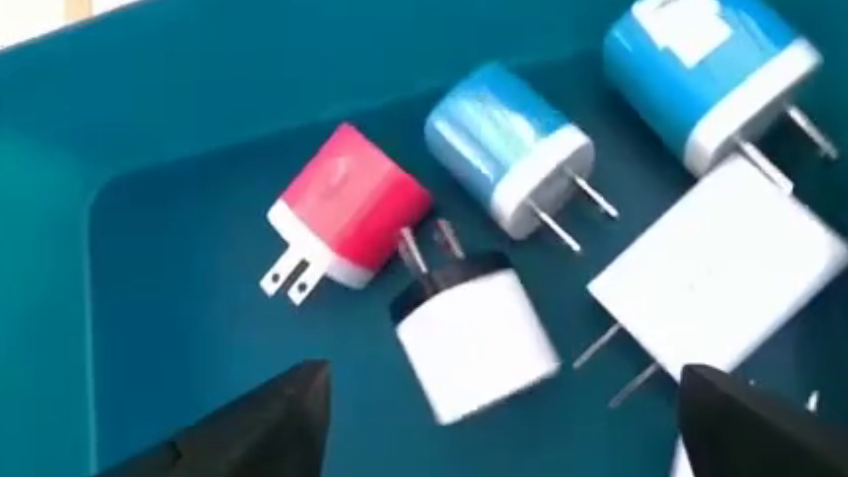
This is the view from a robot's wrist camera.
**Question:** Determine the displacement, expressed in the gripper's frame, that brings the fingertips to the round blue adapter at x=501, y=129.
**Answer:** Right by 2 mm, then up by 36 mm, then forward by 61 mm

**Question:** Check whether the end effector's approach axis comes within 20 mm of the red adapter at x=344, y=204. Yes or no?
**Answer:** No

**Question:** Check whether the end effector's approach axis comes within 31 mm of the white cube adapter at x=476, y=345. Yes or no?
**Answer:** Yes

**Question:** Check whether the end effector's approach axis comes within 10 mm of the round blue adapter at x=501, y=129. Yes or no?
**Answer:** No

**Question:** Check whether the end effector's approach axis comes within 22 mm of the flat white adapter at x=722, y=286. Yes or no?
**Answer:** No

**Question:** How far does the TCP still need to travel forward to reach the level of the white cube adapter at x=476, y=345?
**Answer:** 43 mm

